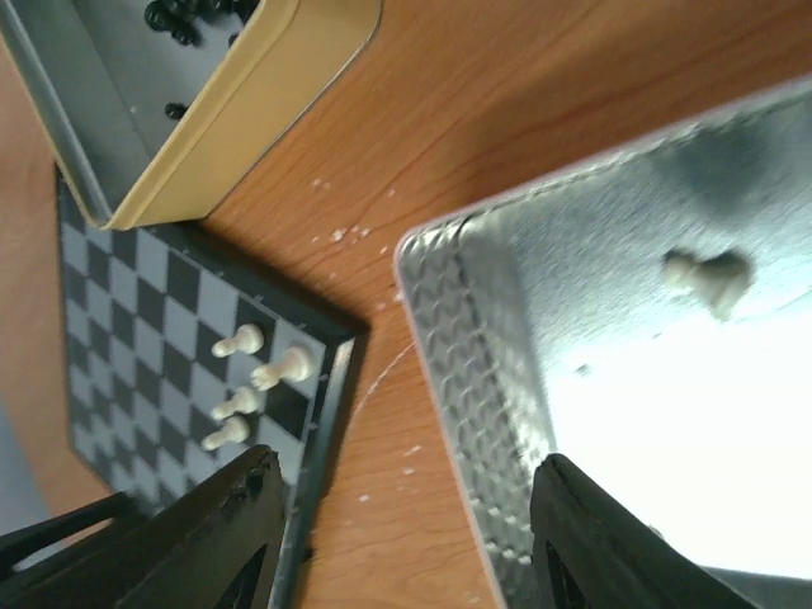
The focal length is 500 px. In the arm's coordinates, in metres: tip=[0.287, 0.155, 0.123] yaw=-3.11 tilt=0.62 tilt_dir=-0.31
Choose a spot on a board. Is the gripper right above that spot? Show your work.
Board: pixel (154, 294)
Spot straight below the gripper: (582, 318)
Offset right in the picture ≈ -0.261 m
Offset up in the picture ≈ -0.025 m (measured in the arm's xy plane; from this camera angle, the point appears above the landing spot)
Picture right, in the arm's axes = (cos(yaw), sin(yaw)) = (cos(-3.11), sin(-3.11)) = (-1.000, -0.032)
Picture up, in the arm's axes = (-sin(yaw), cos(yaw)) = (0.032, -1.000)
Move = offset right × picture right + offset up × picture up = -0.261 × (-1.000, -0.032) + (-0.025) × (0.032, -1.000) = (0.260, 0.033) m
Target = tip + move = (0.287, 0.155) + (0.260, 0.033) = (0.547, 0.188) m
Length of the move = √(0.260² + 0.033²) = 0.262 m
Lined up (within 0.02 m)? 0.262 ≥ 0.02, so no
